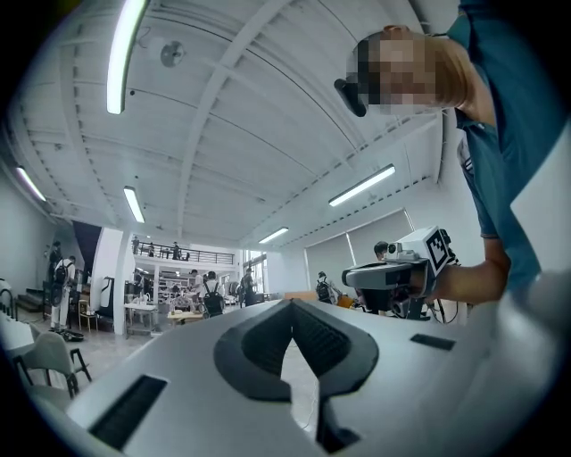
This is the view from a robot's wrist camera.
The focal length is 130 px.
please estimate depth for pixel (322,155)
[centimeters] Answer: Roughly 167.8 cm
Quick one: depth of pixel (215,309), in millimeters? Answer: Roughly 1998 mm
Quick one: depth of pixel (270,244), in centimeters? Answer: Roughly 517.3 cm
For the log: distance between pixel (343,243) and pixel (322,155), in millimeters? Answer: Roughly 2759 mm
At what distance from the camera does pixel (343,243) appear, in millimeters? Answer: Roughly 3734 mm
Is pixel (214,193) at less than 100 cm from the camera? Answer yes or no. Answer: No
